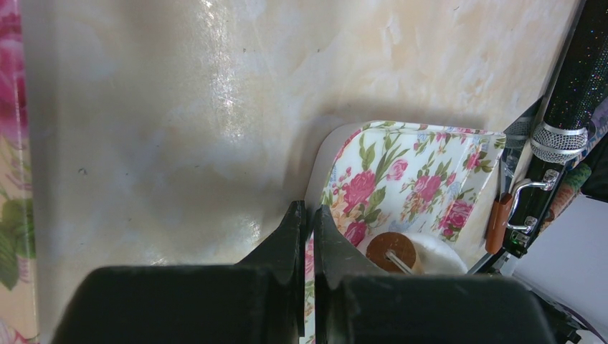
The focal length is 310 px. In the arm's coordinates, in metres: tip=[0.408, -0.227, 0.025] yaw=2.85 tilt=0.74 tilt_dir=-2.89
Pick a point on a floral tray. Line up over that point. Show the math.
Floral tray: at (399, 183)
Where the gripper would land: (298, 203)
Error right in the picture ≈ 0.080 m
Error up in the picture ≈ -0.017 m (measured in the arm's xy plane; from this camera angle, the point appears above the landing spot)
Picture right, in the arm's axes = (cos(yaw), sin(yaw)) = (cos(2.85), sin(2.85)) = (-0.958, 0.287)
Picture up, in the arm's axes = (-sin(yaw), cos(yaw)) = (-0.287, -0.958)
Move = error right * picture right + error up * picture up = 0.080 * (-0.958, 0.287) + (-0.017) * (-0.287, -0.958) = (-0.072, 0.039) m
New position = tip + move = (0.408, -0.227) + (-0.072, 0.039) = (0.336, -0.188) m
Distance to move = sqrt((-0.072)^2 + 0.039^2) = 0.082 m
Lined up before moving (within 0.02 m)? 0.082 >= 0.02, so no
